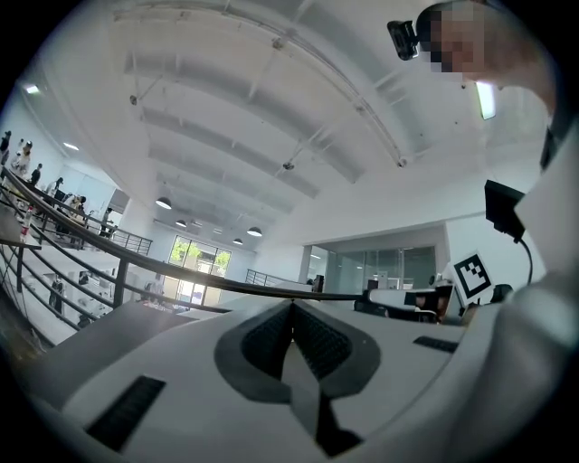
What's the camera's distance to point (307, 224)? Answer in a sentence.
From the lens, point (307, 224) is about 4.20 m away.

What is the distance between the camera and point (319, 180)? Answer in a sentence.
Point (319, 180) is at a depth of 3.58 m.

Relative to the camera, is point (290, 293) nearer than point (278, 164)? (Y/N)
Y

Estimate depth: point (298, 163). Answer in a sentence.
From the look of it, point (298, 163) is 3.14 m from the camera.

